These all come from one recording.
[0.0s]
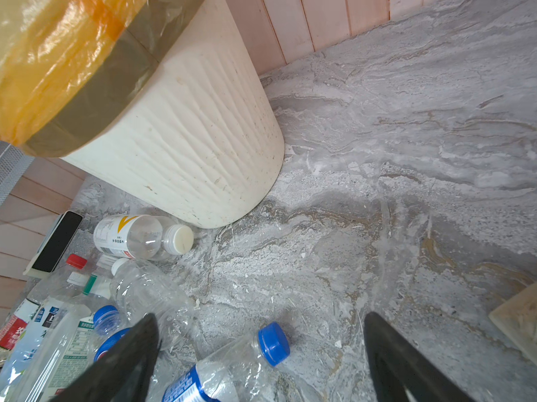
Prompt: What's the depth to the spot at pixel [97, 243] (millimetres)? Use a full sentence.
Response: Looking through the camera, the spot at pixel [97, 243] is about 360 mm away.

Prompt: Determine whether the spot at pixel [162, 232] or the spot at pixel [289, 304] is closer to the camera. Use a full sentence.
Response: In the comparison between the spot at pixel [162, 232] and the spot at pixel [289, 304], the closer to the camera is the spot at pixel [289, 304].

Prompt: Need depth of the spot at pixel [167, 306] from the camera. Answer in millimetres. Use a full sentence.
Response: Judging by eye, the spot at pixel [167, 306] is 257 mm from the camera.

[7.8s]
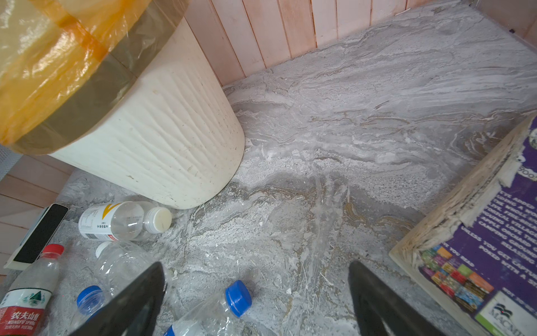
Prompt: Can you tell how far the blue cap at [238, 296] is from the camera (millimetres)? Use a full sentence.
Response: The distance from the camera to the blue cap at [238, 296] is 206 mm.

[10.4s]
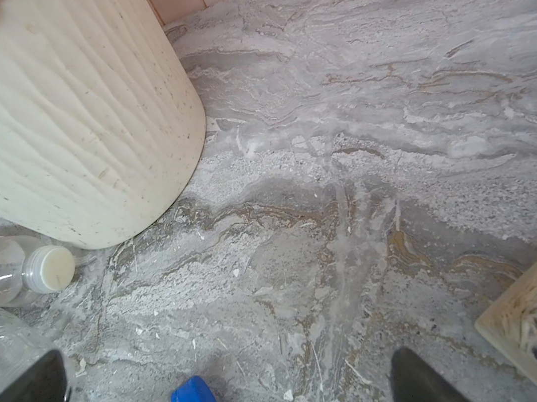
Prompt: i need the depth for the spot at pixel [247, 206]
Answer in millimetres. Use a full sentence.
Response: The spot at pixel [247, 206] appears at a camera distance of 293 mm.

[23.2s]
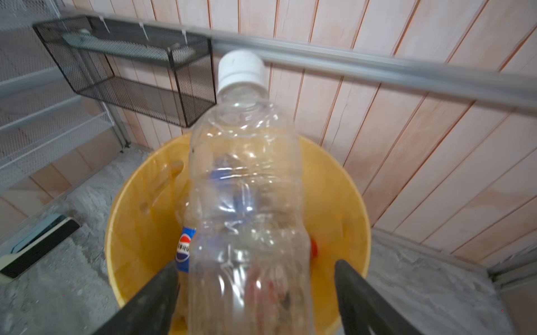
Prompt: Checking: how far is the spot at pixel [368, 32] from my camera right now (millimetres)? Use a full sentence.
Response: The picture puts the spot at pixel [368, 32] at a depth of 304 mm.

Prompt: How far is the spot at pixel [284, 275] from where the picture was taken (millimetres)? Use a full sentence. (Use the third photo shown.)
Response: In camera coordinates, the spot at pixel [284, 275] has a depth of 256 mm.

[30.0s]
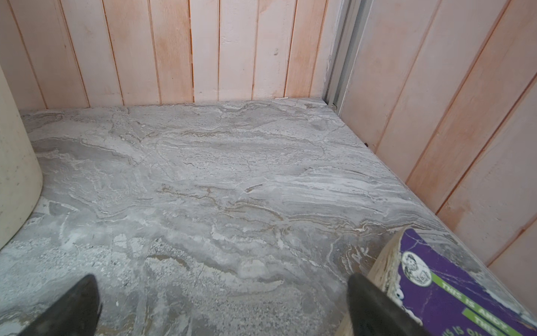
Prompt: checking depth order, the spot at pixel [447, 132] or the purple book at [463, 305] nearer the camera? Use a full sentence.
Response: Between the purple book at [463, 305] and the spot at pixel [447, 132], the nearer to the camera turns out to be the purple book at [463, 305].

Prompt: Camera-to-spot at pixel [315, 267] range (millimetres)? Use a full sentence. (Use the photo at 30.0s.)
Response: The spot at pixel [315, 267] has a depth from the camera of 237 mm.

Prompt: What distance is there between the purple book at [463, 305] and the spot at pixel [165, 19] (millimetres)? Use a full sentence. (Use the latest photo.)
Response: The distance from the purple book at [463, 305] to the spot at pixel [165, 19] is 474 mm.

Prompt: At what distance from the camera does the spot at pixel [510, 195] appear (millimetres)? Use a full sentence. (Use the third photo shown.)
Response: In camera coordinates, the spot at pixel [510, 195] has a depth of 235 mm.

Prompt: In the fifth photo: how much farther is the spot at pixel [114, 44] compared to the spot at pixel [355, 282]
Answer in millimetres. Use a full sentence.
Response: The extra depth of the spot at pixel [114, 44] over the spot at pixel [355, 282] is 276 mm.

